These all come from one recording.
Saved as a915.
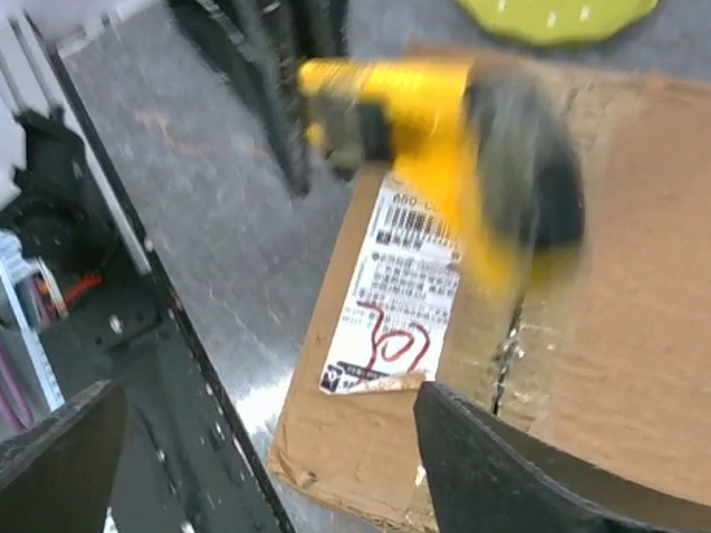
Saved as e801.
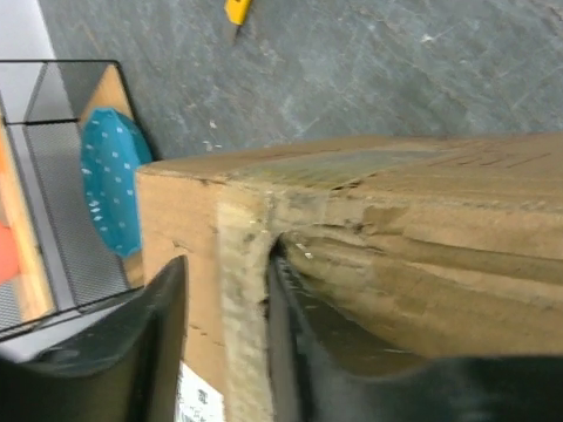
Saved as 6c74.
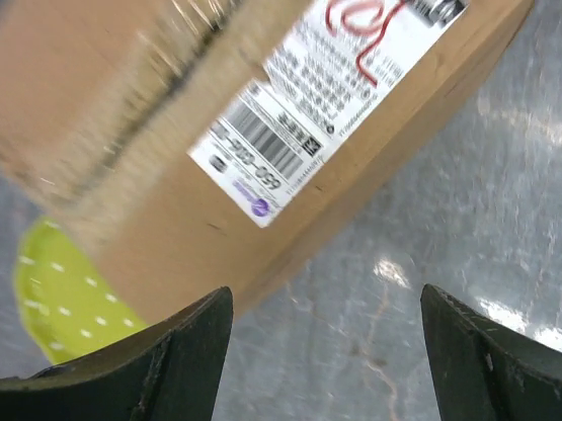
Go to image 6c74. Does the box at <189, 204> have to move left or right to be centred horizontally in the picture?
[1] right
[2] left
1
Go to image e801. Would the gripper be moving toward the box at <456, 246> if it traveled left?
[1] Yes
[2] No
2
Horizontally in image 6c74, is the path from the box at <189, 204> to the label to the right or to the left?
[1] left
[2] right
2
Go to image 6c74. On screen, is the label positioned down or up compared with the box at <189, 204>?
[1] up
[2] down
1
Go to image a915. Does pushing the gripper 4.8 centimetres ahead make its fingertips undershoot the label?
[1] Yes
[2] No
1
